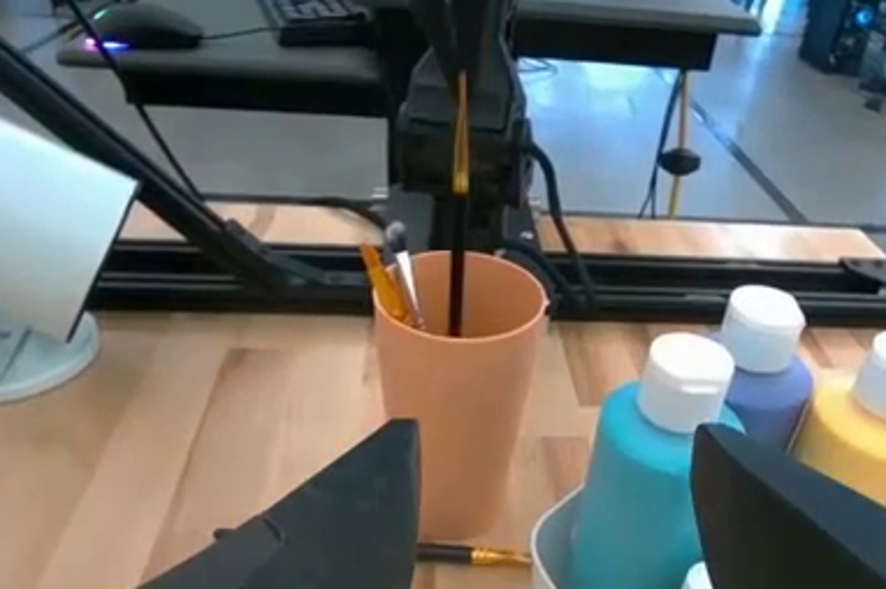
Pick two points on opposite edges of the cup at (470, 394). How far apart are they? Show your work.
Actual size ≈ 6.6 cm
Opposite edges: (384, 401), (530, 390)
Size in pixels = sqrt((530 - 384)^2 + (401 - 390)^2) = 146 px
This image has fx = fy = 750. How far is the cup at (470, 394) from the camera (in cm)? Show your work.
Depth = focal length * actual size / size in pixels = 750 * 6.6 / 146 = 33.9 cm
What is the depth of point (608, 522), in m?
0.27
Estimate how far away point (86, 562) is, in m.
0.36
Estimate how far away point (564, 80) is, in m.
4.27
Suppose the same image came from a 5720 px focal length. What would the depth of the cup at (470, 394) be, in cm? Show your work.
Depth = focal length * actual size / size in pixels = 5720 * 6.6 / 146 = 258.6 cm
